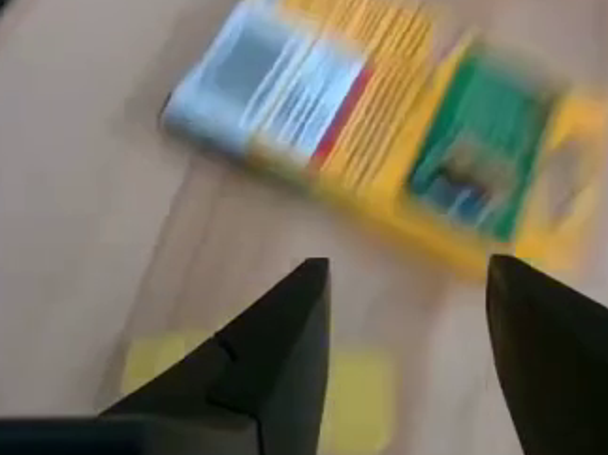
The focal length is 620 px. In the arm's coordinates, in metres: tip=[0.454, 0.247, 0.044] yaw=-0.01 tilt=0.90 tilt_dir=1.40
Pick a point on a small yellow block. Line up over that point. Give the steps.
Small yellow block: pixel (356, 403)
Spot straight below the gripper: (373, 347)
Error right in the image ≈ -0.004 m
Error up in the image ≈ -0.013 m
Image right, in the arm's axes = (cos(yaw), sin(yaw)) = (cos(-0.01), sin(-0.01)) = (1.000, -0.010)
Image up, in the arm's axes = (-sin(yaw), cos(yaw)) = (0.010, 1.000)
Move = error right × image right + error up × image up = -0.004 × (1.000, -0.010) + (-0.013) × (0.010, 1.000) = (-0.004, -0.013) m
Target = tip + move = (0.454, 0.247) + (-0.004, -0.013) = (0.450, 0.234) m
Length of the move = √((-0.004)² + (-0.013)²) = 0.014 m
Lined up before moving (within 0.02 m)? 0.014 < 0.02, so yes
